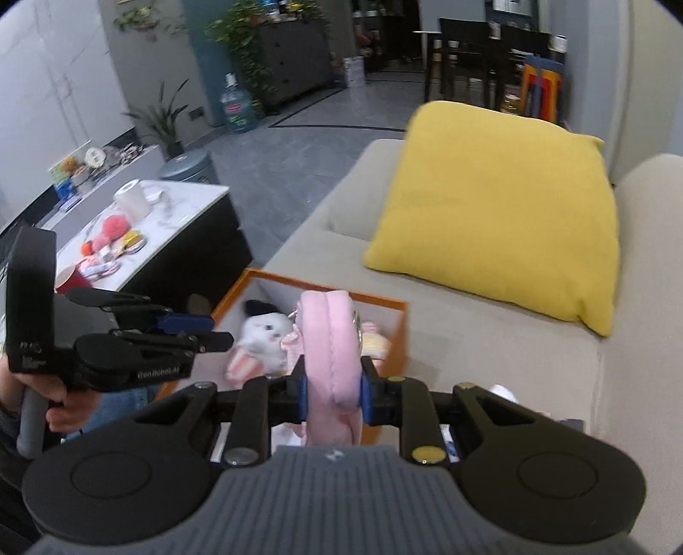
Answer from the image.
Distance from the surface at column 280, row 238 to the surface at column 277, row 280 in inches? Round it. 39 in
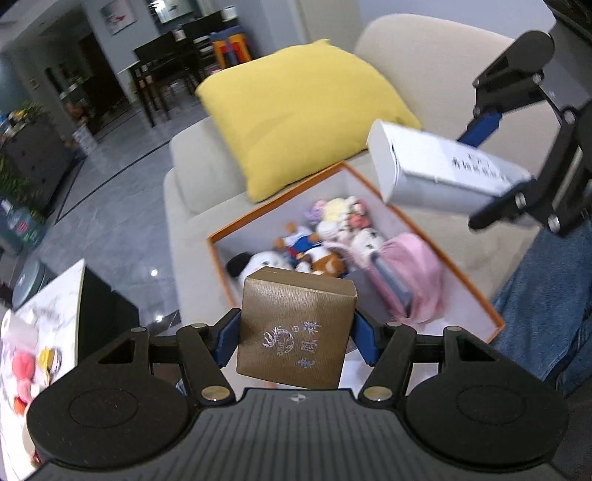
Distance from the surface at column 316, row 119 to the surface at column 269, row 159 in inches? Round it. 5 in
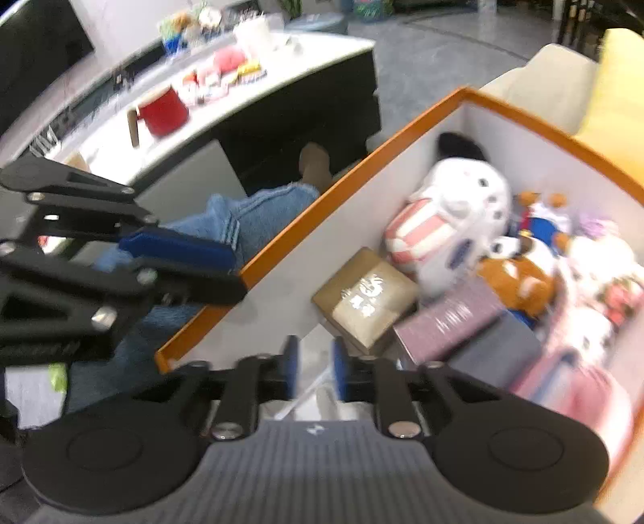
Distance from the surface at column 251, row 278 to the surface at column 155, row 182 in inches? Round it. 21 in
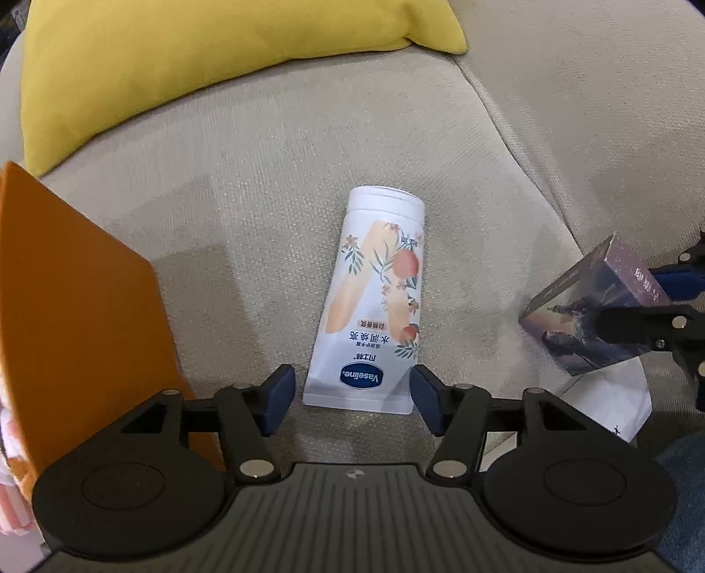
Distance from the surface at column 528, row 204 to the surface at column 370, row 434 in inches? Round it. 7 in
